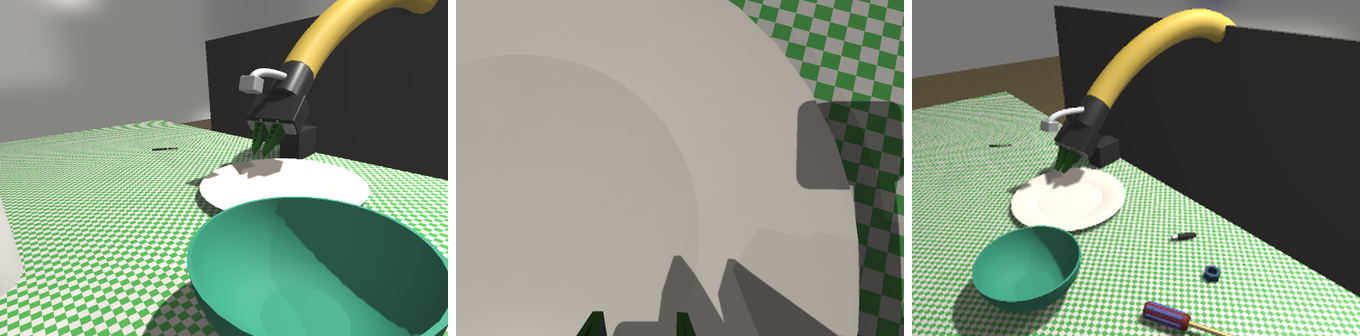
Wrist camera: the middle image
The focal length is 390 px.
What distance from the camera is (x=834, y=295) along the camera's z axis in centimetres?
13.1

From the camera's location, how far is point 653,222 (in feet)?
0.481

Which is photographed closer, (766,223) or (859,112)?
(766,223)

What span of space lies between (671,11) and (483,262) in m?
0.123

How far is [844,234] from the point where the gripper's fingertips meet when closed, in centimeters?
8.0

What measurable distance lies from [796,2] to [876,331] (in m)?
0.143

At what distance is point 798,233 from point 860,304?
0.037 metres

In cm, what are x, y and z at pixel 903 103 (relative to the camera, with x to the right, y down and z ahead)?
(9.6, -2.8, 16.8)

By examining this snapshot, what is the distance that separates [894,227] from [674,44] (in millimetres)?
114

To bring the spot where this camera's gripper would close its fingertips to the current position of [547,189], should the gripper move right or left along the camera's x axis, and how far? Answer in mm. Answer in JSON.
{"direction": "left", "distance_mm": 41}

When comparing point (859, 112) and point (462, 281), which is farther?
point (859, 112)

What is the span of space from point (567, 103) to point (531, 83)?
0.060 ft

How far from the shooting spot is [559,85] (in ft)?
0.533

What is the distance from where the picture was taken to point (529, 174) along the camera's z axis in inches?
5.95

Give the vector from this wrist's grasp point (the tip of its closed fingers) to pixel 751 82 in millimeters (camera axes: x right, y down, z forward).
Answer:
(38, -74, 59)

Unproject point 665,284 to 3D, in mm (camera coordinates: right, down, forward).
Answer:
(-5, 42, 140)

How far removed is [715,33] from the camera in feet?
0.529

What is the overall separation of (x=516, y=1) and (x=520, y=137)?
6.0 centimetres

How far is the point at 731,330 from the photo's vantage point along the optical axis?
0.430 ft

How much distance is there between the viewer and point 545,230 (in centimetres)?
14.5

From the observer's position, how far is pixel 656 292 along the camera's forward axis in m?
0.139

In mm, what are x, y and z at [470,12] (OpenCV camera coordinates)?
(-89, -66, 165)

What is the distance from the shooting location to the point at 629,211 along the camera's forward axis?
14.8cm
